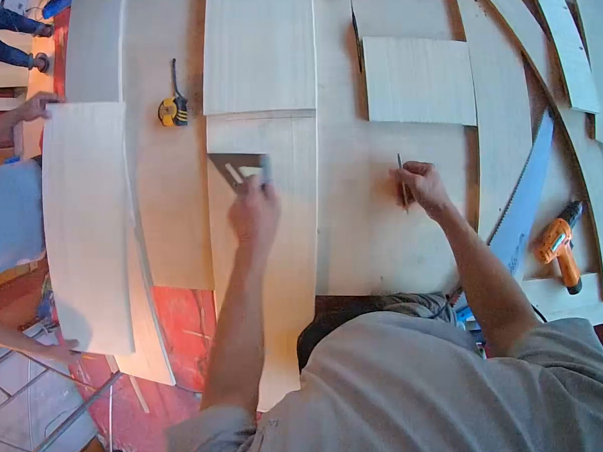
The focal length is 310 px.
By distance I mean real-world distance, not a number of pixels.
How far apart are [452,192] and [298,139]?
0.358m

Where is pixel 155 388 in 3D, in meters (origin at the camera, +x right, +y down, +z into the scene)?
(-1.126, 1.280, 1.982)

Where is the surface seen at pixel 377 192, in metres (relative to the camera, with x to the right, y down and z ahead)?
(0.163, -0.072, 0.648)

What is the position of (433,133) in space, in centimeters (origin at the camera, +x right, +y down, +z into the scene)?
(28.5, -19.8, 59.8)

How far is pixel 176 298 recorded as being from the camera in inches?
69.89

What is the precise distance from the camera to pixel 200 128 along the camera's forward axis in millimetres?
667

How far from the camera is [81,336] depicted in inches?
29.09

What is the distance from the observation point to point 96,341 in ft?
2.470

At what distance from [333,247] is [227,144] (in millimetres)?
332

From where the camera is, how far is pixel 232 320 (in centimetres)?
47.7

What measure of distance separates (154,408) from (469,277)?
102.66 inches

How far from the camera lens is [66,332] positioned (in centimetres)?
73.2

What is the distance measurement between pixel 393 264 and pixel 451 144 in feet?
0.970

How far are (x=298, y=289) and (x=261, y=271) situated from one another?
0.212m

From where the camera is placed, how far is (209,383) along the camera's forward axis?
0.419 metres

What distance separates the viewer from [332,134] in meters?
0.638

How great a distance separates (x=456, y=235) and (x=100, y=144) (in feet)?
2.848

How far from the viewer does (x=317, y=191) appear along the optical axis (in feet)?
2.205
